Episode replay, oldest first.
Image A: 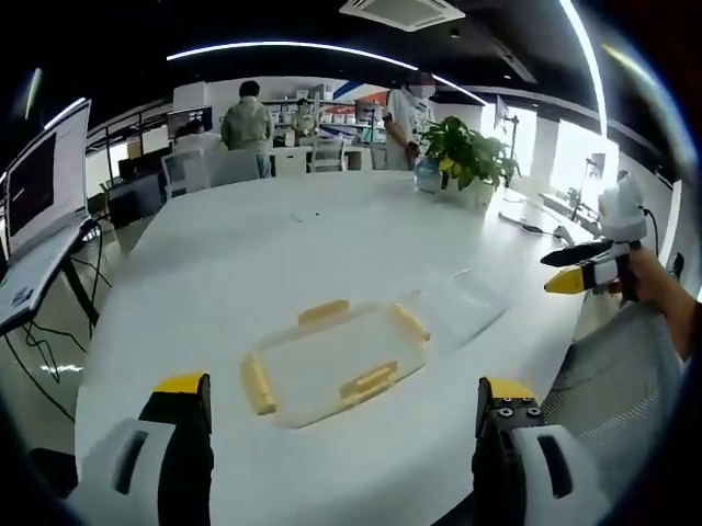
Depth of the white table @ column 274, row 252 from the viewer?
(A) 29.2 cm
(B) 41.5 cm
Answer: B
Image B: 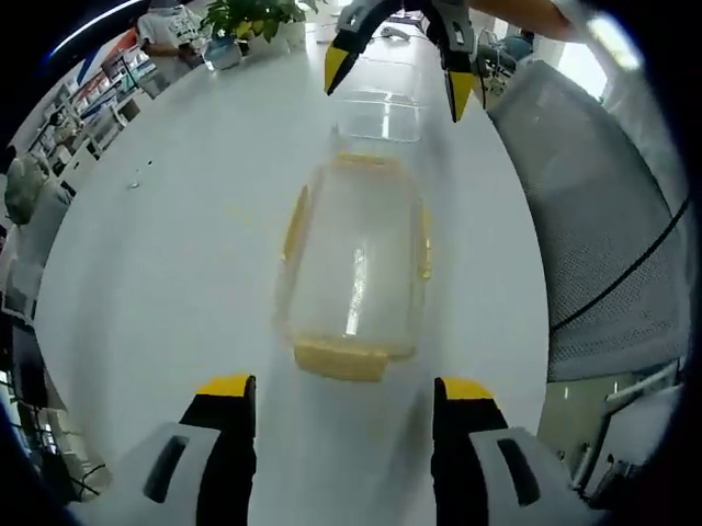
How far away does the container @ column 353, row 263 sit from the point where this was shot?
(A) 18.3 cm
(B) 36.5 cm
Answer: A
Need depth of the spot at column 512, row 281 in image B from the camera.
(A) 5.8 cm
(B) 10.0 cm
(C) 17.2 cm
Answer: C
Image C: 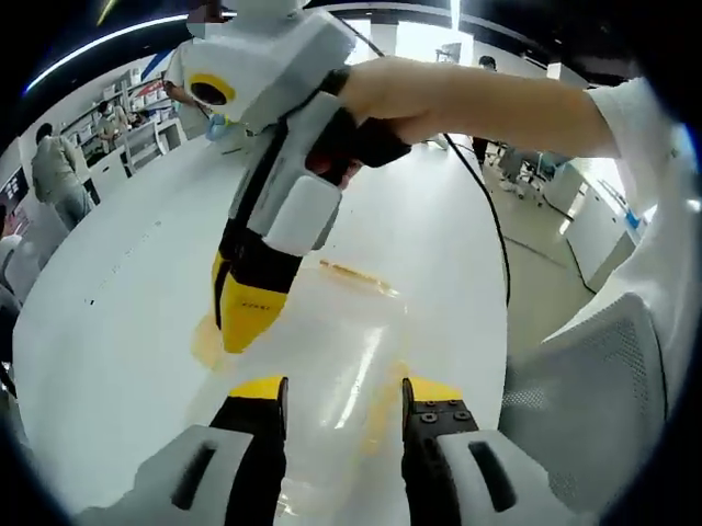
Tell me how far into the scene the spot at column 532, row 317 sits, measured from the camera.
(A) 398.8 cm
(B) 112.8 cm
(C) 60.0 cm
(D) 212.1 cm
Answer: B
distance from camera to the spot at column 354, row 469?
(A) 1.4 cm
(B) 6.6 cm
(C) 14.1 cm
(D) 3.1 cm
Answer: C
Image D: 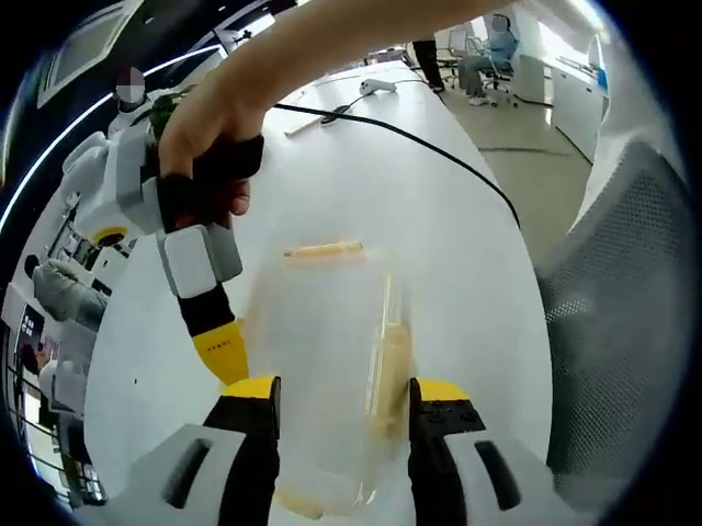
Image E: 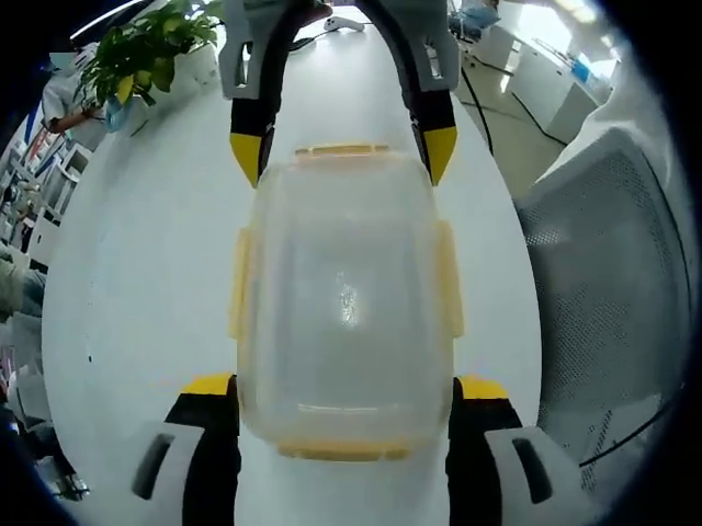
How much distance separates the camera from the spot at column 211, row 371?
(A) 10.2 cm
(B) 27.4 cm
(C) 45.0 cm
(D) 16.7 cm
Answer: D
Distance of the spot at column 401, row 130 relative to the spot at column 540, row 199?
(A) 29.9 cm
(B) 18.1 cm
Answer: B
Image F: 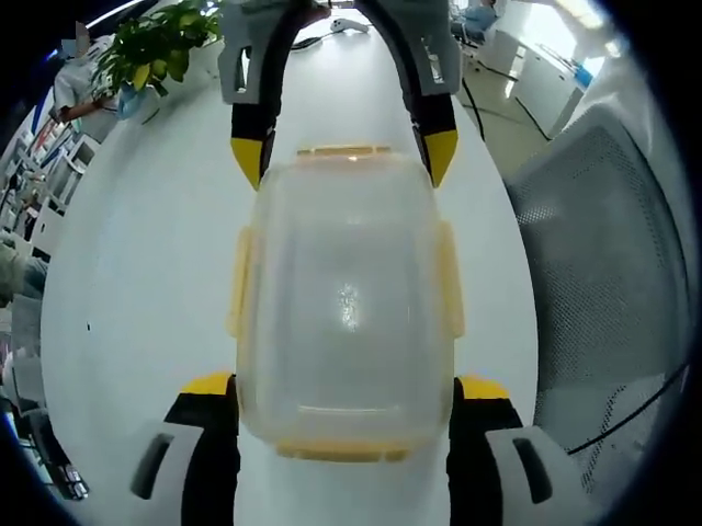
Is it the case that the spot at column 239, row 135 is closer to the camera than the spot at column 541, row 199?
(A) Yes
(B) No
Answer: A
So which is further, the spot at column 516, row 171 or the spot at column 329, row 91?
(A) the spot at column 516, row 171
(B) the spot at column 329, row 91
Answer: B
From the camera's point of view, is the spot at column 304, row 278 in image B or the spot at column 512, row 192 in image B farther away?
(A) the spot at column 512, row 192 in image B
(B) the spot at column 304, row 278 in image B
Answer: A
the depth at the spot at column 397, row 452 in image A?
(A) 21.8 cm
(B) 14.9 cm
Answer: B
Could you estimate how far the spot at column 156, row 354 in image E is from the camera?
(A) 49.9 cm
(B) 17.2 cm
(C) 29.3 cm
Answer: B
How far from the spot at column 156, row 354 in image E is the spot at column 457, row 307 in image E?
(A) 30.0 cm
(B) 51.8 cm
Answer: A
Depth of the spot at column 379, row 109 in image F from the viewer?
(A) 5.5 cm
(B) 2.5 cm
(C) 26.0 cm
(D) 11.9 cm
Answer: C
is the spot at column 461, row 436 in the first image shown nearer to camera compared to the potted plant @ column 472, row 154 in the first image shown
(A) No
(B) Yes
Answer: B
